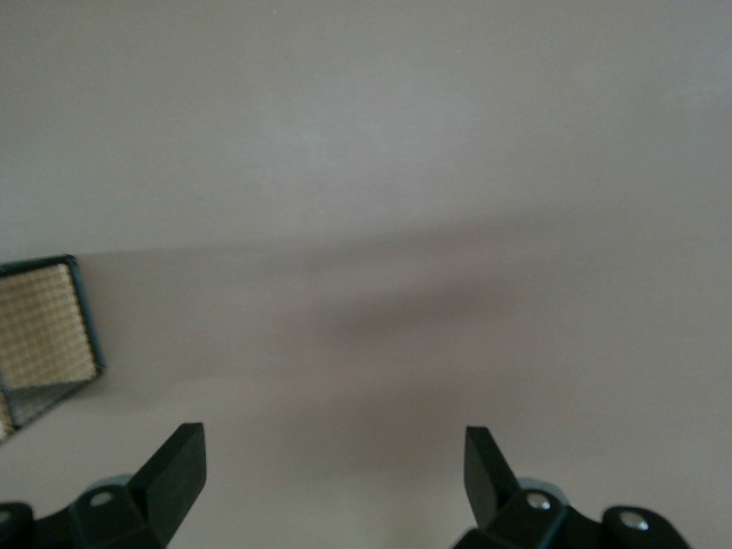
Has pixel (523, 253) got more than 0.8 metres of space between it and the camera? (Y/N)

N

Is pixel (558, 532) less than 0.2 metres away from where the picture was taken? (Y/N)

Y

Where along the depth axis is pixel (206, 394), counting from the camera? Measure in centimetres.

58.5

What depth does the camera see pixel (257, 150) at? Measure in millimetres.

521

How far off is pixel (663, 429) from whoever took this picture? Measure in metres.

0.588

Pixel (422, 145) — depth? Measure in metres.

0.518

